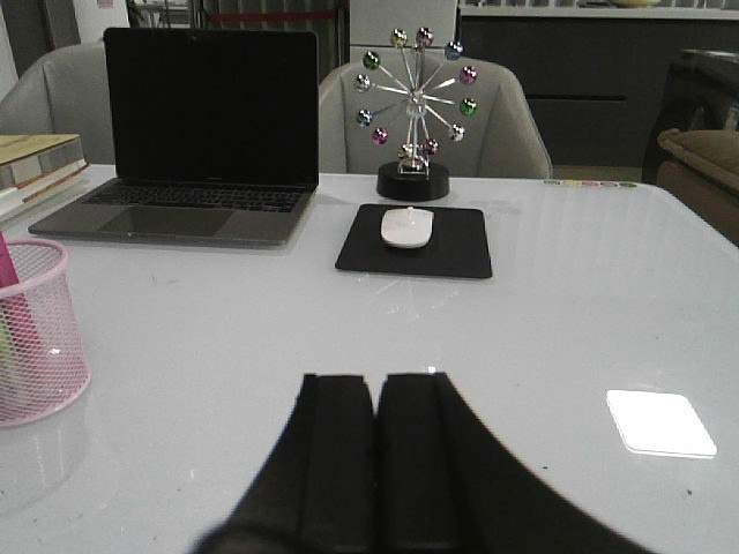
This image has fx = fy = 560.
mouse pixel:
(405, 225)
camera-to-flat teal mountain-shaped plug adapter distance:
not visible
